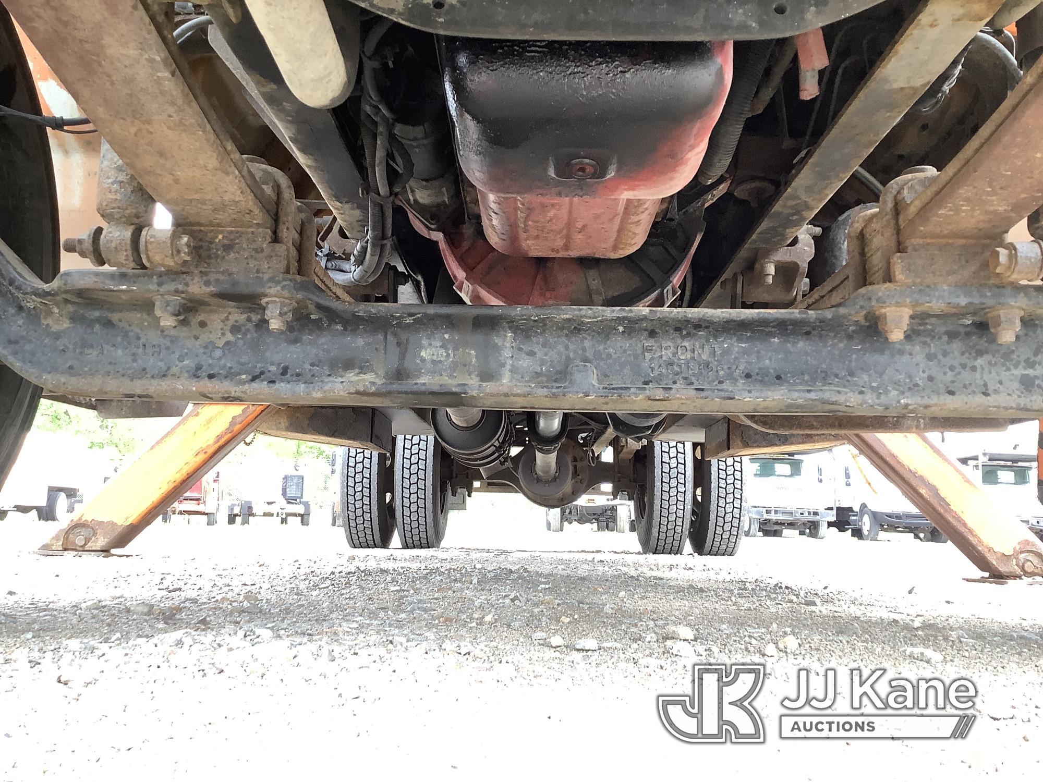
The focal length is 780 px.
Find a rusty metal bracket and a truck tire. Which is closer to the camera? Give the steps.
Rusty metal bracket: at (157, 477), depth ≈ 311.2 cm
Truck tire: at (664, 497), depth ≈ 493.4 cm
Depths: 311.2 < 493.4
Closer to the camera: rusty metal bracket
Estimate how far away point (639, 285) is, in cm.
212.2
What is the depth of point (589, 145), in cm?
140.9
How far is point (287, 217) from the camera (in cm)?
167.8
